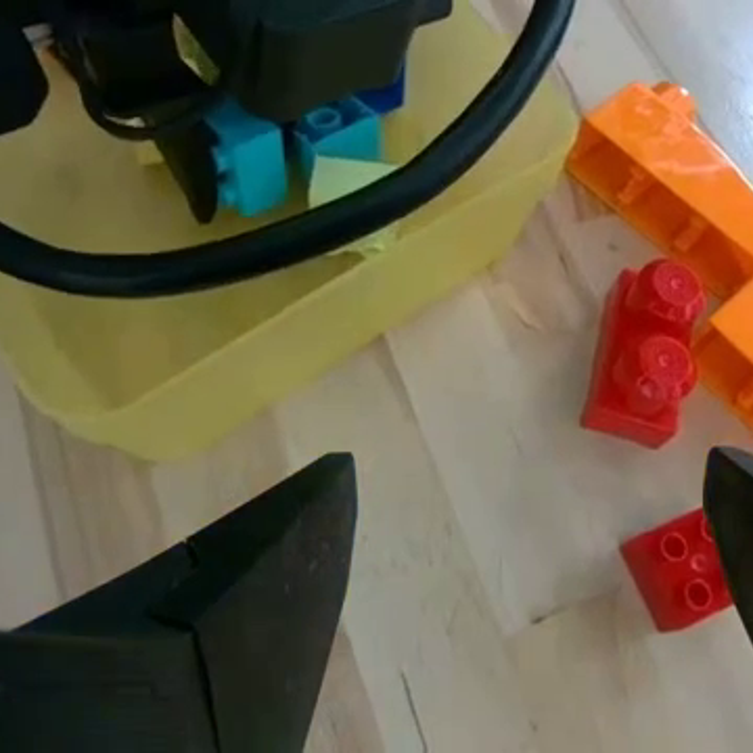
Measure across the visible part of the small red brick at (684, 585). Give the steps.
Actual span ≈ 3.2 cm
Opposite edges: (659, 526), (700, 622)
Span in pixels = √((700 - 659)² + (622 - 526)²) = 104 px
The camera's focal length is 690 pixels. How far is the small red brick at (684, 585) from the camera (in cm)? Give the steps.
Depth = focal length × actual span / span in pixels = 690 × 3.2 / 104 = 21.2 cm
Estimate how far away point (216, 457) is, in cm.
23.0
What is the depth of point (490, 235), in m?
0.247
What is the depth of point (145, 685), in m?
0.051
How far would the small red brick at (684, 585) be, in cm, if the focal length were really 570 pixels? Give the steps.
Depth = focal length × actual span / span in pixels = 570 × 3.2 / 104 = 17.5 cm
